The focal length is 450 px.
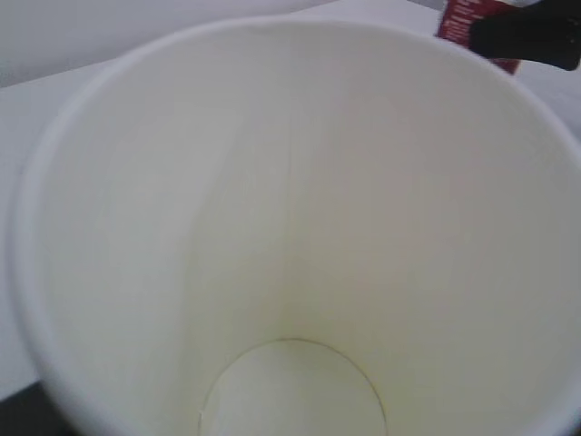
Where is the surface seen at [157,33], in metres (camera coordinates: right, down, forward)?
(-0.147, -0.188, 0.497)

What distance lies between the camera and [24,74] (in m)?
0.41

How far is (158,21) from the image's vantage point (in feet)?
1.60

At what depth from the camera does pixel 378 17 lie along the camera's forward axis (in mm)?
663

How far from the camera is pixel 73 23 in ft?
1.38

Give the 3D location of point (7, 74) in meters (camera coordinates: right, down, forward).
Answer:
(-0.252, -0.114, 0.401)

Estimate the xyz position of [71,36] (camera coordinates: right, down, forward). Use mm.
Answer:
(-208, -158, 427)

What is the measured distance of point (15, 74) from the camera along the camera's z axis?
0.41 m

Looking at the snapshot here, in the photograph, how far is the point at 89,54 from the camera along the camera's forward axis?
1.473ft

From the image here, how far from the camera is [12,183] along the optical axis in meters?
0.29

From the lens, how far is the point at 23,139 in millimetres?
326

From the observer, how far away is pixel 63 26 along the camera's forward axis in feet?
1.36
